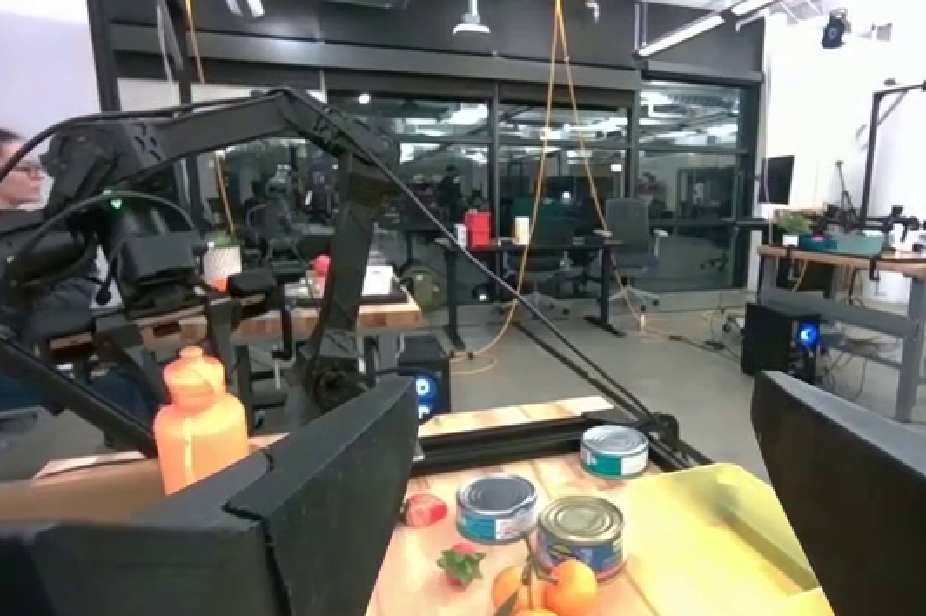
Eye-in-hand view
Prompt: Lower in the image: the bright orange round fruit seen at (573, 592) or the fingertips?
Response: The bright orange round fruit seen at (573, 592).

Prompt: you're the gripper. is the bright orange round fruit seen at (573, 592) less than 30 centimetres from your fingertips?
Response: Nope.

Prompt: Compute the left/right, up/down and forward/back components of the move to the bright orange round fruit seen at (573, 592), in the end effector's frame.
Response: Right by 1.0 centimetres, then down by 30.3 centimetres, then forward by 23.8 centimetres.

